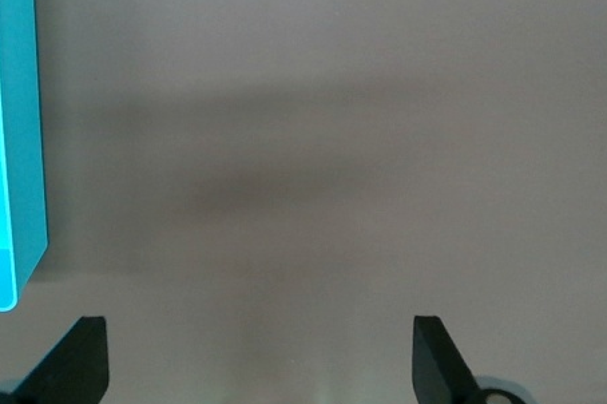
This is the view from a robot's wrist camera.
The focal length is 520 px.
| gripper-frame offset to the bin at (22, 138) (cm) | left: 24.8; up: 2.5; forward: 32.6 |
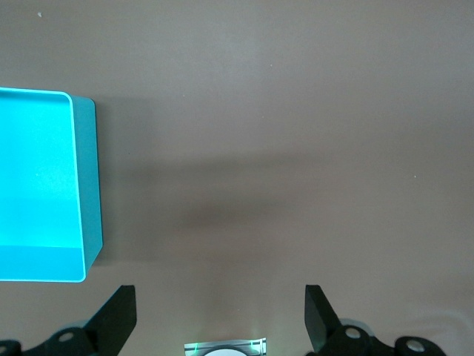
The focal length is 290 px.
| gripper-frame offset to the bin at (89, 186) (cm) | left: 25.0; up: 2.4; forward: 33.5 |
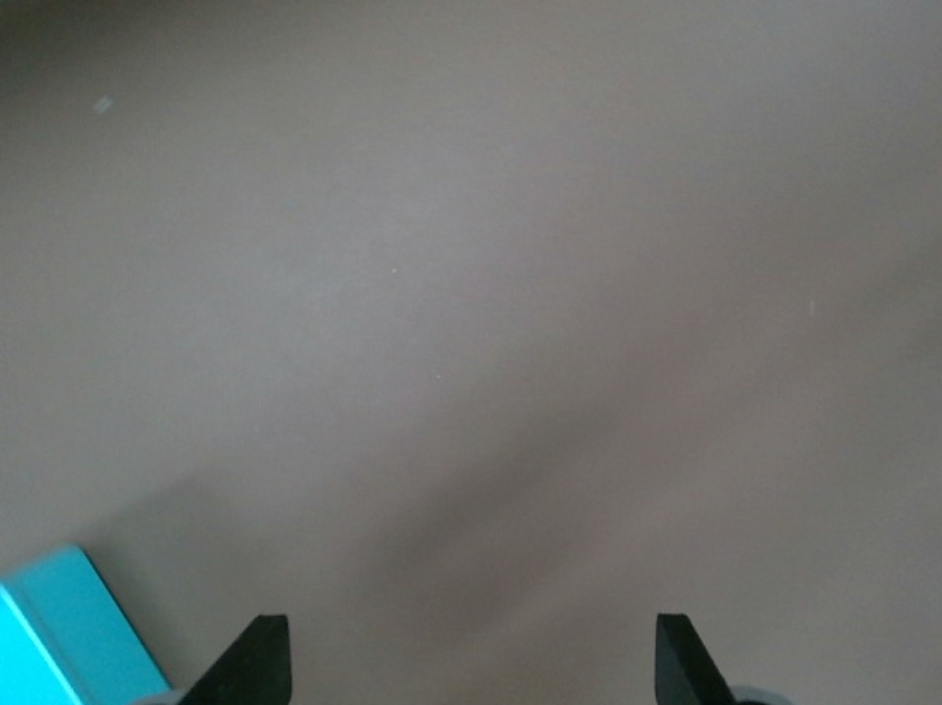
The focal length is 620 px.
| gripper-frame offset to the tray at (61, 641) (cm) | left: 28.0; down: 11.9; forward: 22.0 |
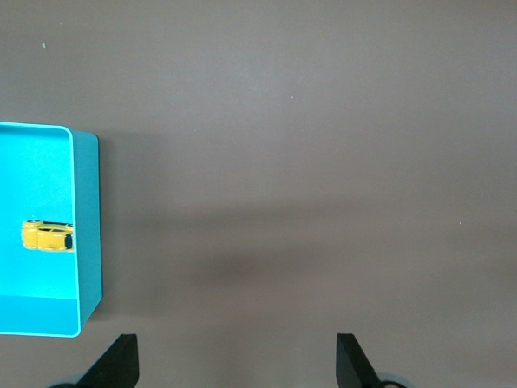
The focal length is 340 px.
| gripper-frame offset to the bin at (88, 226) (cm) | left: 25.8; up: 0.9; forward: 36.0 |
